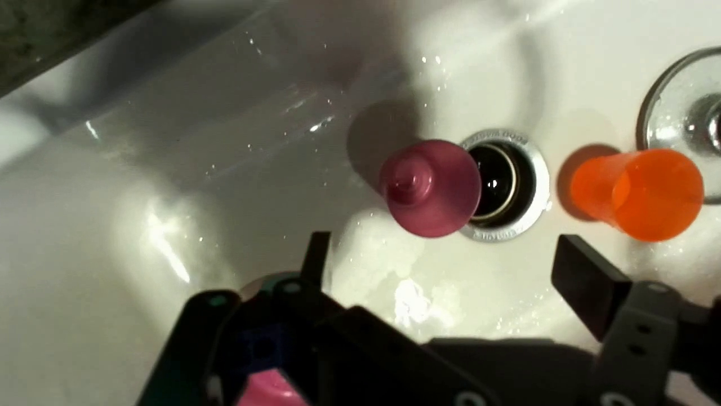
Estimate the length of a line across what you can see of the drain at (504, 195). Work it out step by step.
Actual size ≈ 11.0 cm
Endpoints: (504, 129), (505, 240)
Size in pixels = sqrt((505 - 504)^2 + (240 - 129)^2) = 111 px
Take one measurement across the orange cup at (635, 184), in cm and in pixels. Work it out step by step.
Actual size ≈ 7.3 cm
Endpoints: (631, 153), (643, 240)
Size in pixels = sqrt((643 - 631)^2 + (240 - 153)^2) = 88 px
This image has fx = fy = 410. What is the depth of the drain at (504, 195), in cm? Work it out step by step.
Depth = focal length * actual size / size in pixels = 410 * 11.0 / 111 = 40.6 cm
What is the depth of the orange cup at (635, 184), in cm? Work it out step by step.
Depth = focal length * actual size / size in pixels = 410 * 7.3 / 88 = 34.0 cm
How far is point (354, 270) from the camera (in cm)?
40.7
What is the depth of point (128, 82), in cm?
20.8
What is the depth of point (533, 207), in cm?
41.3
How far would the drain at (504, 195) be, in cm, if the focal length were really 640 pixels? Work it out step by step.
Depth = focal length * actual size / size in pixels = 640 * 11.0 / 111 = 63.4 cm
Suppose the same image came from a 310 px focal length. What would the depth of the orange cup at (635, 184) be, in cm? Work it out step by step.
Depth = focal length * actual size / size in pixels = 310 * 7.3 / 88 = 25.7 cm
